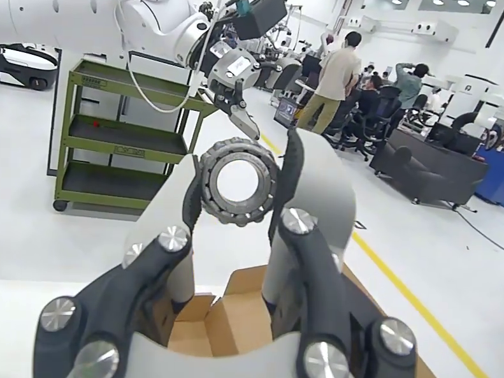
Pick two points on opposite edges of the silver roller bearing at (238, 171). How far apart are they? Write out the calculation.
Real span ≈ 3.5 cm
Edges: (237, 137), (242, 225)
Span in pixels = √((242 − 237)² + (225 − 137)²) = 88 px
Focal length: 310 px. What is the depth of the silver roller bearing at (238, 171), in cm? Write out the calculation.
Distance from the camera = focal length × real span ÷ span in pixels = 310 × 3.5 ÷ 88 = 12.3 cm
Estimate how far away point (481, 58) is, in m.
4.70
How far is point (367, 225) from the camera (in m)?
2.31
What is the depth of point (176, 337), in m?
0.53
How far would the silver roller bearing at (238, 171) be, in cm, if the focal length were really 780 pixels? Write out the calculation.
Distance from the camera = focal length × real span ÷ span in pixels = 780 × 3.5 ÷ 88 = 31.0 cm
